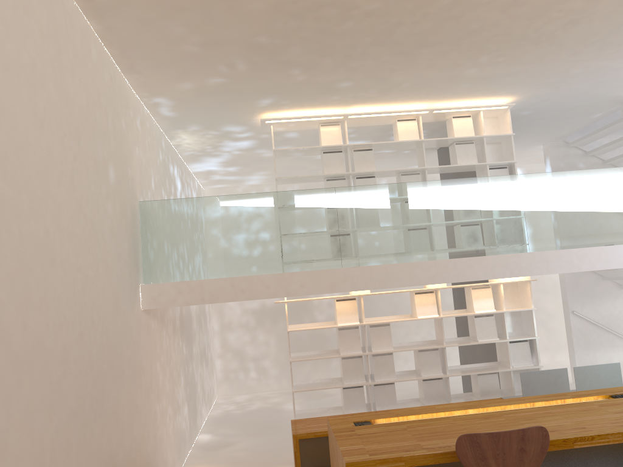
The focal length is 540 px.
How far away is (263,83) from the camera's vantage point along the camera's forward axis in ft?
17.1

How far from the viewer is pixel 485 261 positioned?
5.03 meters

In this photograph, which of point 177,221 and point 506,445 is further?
point 177,221

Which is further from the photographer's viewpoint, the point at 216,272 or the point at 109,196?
the point at 216,272

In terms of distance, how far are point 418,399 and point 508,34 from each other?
13.4ft

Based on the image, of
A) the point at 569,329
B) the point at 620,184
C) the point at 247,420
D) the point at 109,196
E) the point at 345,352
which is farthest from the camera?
the point at 569,329

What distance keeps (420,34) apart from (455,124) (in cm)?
212

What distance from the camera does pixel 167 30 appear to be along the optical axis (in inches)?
162

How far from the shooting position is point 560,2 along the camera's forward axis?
4259mm

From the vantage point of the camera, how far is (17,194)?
2.56 meters

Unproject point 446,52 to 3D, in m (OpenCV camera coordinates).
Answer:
(1.22, -1.64, 4.90)

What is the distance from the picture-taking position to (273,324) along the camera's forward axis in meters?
10.1

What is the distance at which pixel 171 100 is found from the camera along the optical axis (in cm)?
546

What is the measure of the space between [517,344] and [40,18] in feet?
18.6

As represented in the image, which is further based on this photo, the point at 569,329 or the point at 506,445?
the point at 569,329

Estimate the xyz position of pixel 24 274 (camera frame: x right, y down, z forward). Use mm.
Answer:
(-1365, 195, 2562)

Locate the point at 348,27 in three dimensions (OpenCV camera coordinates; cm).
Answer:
(30, -166, 433)

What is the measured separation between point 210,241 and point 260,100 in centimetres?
168

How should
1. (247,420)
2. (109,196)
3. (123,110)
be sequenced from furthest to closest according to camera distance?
(247,420), (123,110), (109,196)

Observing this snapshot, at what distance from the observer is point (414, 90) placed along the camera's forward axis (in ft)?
19.0

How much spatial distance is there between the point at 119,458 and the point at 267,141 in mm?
4562

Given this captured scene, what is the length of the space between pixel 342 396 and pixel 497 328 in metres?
2.02

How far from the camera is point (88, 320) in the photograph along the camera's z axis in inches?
134
